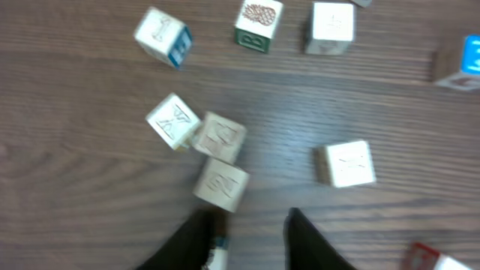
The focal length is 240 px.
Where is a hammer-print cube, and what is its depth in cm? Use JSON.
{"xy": [457, 63], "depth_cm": 18.4}
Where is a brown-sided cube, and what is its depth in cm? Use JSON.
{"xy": [220, 187], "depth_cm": 17.6}
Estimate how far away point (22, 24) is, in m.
0.228
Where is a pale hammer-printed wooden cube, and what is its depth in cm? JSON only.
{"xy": [162, 33], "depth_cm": 18.8}
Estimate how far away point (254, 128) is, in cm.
21.0
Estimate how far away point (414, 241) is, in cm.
19.7
